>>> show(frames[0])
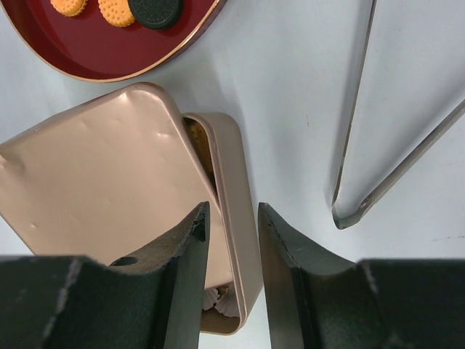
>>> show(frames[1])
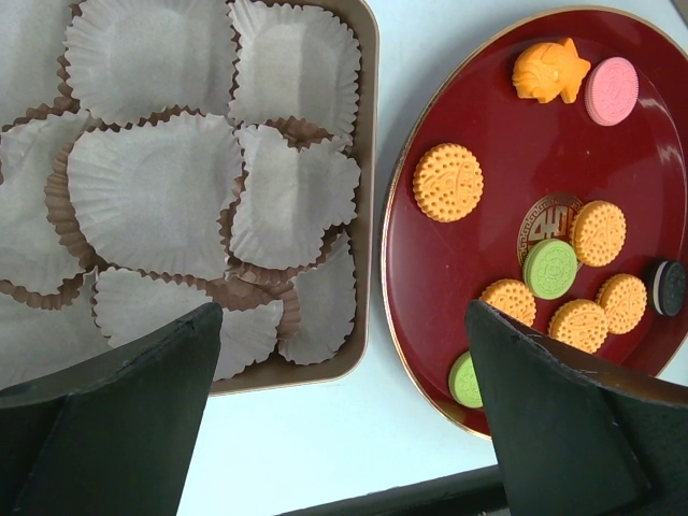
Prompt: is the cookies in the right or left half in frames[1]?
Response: right

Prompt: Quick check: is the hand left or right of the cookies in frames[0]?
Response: right

